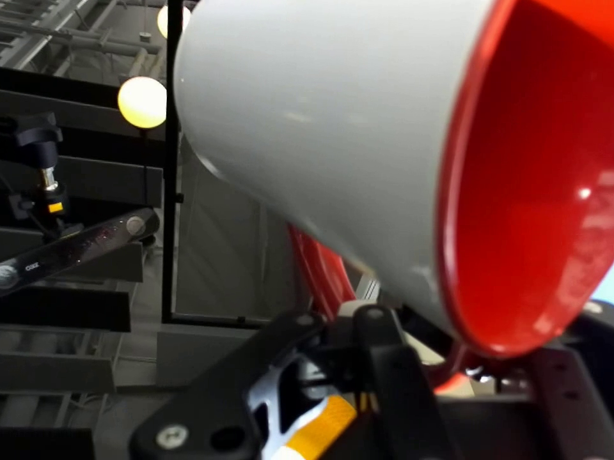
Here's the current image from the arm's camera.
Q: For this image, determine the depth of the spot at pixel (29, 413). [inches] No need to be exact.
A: Depth: 83 in.
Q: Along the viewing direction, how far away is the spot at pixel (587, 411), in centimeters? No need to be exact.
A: Its depth is about 8 cm.
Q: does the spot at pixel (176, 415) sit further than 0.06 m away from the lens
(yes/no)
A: yes
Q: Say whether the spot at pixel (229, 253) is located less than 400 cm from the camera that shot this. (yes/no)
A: yes
